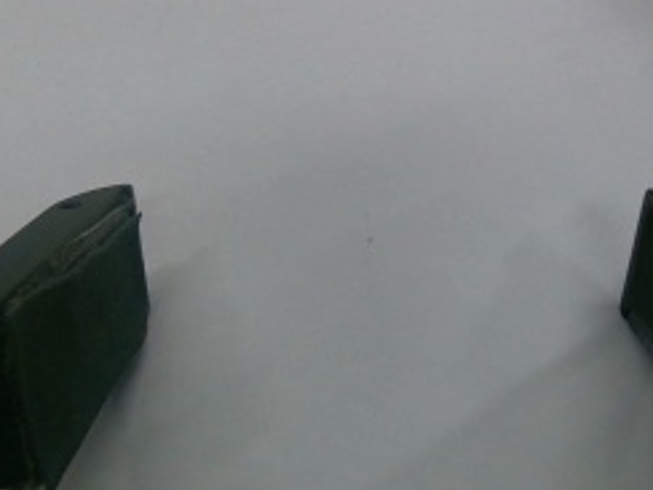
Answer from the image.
Query: What's the depth to pixel (485, 178), in cm? Reply in plain English.
Result: I'd say 11.7 centimetres.
Query: In the actual world, pixel (485, 178) is how far from pixel (180, 226), in cm? Reply in plain English.
Result: approx 6.1 centimetres
Query: Where along the depth axis is pixel (325, 92), counting from the camera, in cm? Reply in plain English.
Result: Approximately 13.0 centimetres.
Query: What distance is there between pixel (127, 207) and pixel (325, 92), in cm? Reply in plain English.
Result: roughly 6.3 centimetres
Query: Distance from pixel (587, 464) to pixel (400, 293), in cm? Reply in plain English.
Result: They're about 4.0 centimetres apart.
Query: the depth at pixel (180, 226), in cm? Reply in plain English.
Result: The depth is 11.1 centimetres.
Query: Find the depth of pixel (400, 293). [cm] Reply in plain English.
Result: 10.3 centimetres.
